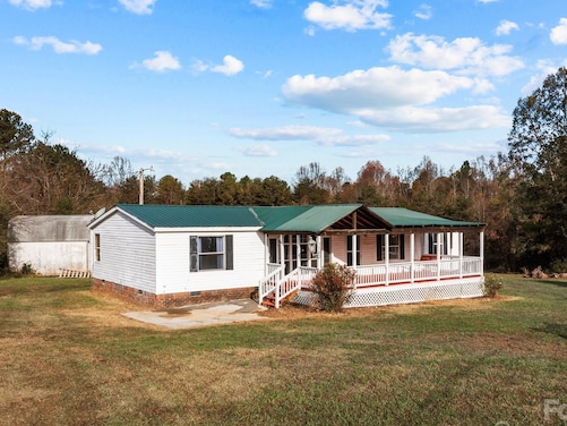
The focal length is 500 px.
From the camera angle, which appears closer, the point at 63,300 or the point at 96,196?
the point at 63,300

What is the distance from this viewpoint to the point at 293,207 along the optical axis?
66.6 ft

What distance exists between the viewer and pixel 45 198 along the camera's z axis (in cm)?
4580

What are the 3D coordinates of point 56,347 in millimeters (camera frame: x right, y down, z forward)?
(-4893, 2892, 10759)

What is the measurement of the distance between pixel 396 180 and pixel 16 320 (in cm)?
6346

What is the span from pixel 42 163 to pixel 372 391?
48.7 metres

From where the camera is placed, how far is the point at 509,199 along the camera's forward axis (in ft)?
119

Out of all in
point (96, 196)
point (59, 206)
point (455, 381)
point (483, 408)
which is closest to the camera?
point (483, 408)

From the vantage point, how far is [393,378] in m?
7.96

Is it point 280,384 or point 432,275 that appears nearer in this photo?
point 280,384

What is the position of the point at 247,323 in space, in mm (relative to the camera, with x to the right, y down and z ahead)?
(-1006, 3086, 13807)

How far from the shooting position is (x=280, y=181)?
166 feet

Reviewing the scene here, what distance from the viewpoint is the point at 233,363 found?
9.21 m

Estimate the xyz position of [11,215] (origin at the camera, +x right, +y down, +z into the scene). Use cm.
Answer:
(-1637, 18, 3042)

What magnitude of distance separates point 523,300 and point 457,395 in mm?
13078

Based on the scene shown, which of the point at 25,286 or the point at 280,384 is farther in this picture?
the point at 25,286

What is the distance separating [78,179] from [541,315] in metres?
46.9

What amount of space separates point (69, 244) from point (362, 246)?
18.3m

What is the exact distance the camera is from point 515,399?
6853 millimetres

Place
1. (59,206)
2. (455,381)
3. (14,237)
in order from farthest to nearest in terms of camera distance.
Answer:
1. (59,206)
2. (14,237)
3. (455,381)

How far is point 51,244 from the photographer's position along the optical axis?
96.8ft

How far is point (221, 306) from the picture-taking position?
16.9 m

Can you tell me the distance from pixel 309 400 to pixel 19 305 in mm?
14123
